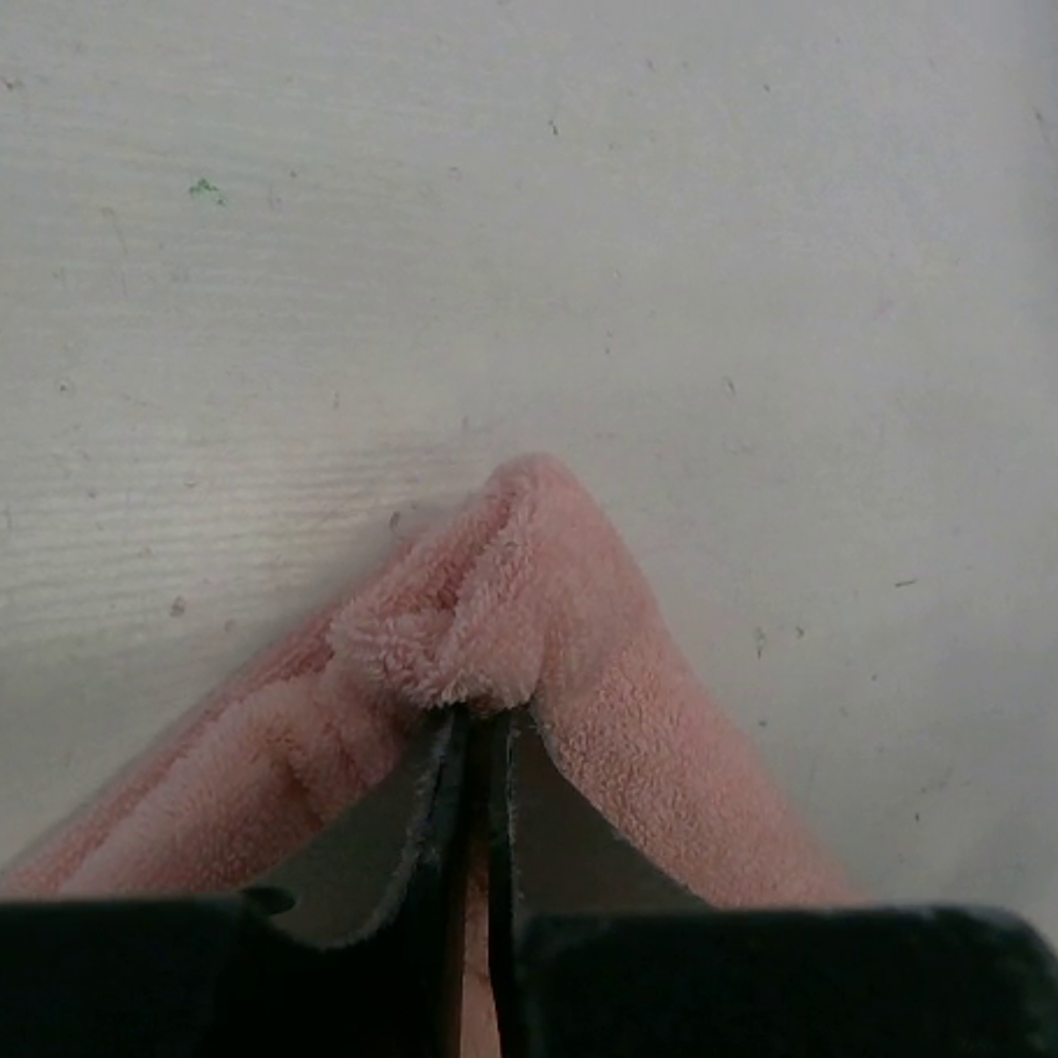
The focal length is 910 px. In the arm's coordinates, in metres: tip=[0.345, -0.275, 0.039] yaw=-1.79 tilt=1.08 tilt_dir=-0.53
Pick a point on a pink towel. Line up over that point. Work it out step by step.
Pink towel: at (522, 603)
Where the gripper would land: (411, 714)
Error right in the picture: about 0.001 m
Error up in the picture: about 0.018 m
Picture right, in the arm's axes = (cos(yaw), sin(yaw)) = (cos(-1.79), sin(-1.79)) = (-0.217, -0.976)
Picture up, in the arm's axes = (-sin(yaw), cos(yaw)) = (0.976, -0.217)
Move = error right * picture right + error up * picture up = 0.001 * (-0.217, -0.976) + 0.018 * (0.976, -0.217) = (0.017, -0.005) m
New position = tip + move = (0.345, -0.275) + (0.017, -0.005) = (0.362, -0.280) m
Length of the move = sqrt(0.017^2 + (-0.005)^2) = 0.018 m
Lined up already (within 0.02 m)? 0.018 < 0.02, so yes
